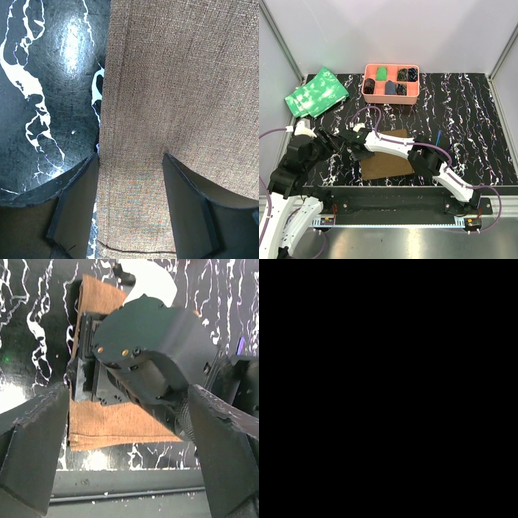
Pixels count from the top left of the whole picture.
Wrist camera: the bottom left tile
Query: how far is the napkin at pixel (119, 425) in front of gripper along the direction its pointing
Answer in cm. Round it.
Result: 10
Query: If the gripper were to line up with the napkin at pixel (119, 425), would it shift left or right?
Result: left
